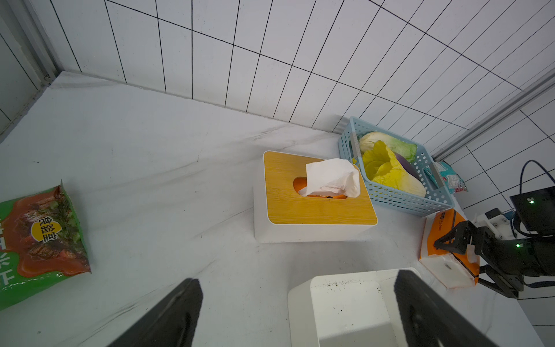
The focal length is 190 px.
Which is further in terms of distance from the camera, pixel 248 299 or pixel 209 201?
pixel 209 201

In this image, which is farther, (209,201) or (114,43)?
(114,43)

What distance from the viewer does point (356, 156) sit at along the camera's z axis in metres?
0.459

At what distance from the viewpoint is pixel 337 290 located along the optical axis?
350 millimetres

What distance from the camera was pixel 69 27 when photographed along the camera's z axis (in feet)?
1.153

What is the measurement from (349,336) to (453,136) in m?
0.795

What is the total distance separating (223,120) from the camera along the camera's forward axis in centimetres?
46.9

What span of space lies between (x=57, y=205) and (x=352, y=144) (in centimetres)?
52.5

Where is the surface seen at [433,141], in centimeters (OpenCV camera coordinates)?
(57.1, -12.1, 76.5)

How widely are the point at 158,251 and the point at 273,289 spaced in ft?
0.600

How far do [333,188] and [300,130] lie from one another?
0.896 feet

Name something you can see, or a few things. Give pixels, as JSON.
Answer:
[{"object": "green snack bag", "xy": [42, 240]}]

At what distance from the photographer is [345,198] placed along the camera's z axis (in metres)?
0.353

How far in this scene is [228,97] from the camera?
0.501 meters

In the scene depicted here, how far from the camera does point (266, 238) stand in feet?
1.094

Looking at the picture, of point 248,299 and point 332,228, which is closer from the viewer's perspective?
point 248,299

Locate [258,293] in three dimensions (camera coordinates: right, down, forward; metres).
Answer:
(-0.045, 0.176, 0.307)

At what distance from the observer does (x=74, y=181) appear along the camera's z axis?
0.951 feet
